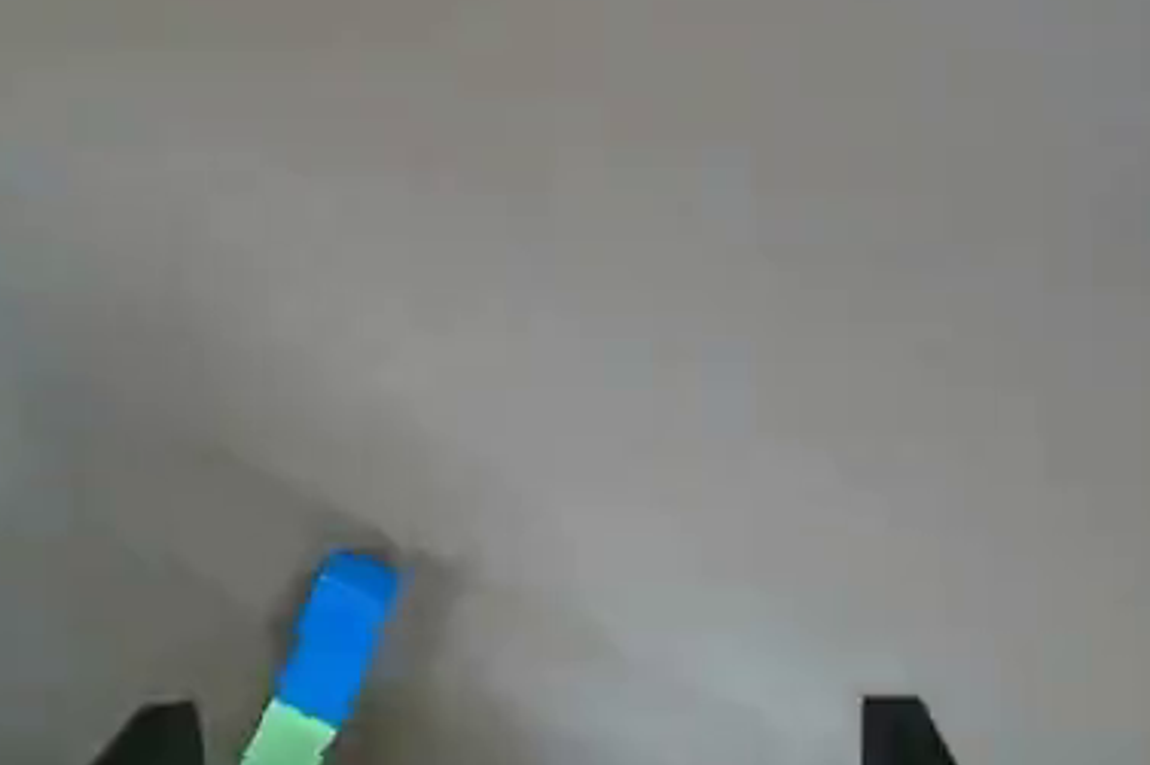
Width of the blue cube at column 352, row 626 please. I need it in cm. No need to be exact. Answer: 2 centimeters
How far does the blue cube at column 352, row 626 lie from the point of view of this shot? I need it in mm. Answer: 305 millimeters
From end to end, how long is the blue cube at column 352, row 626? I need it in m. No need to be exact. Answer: 0.04 meters
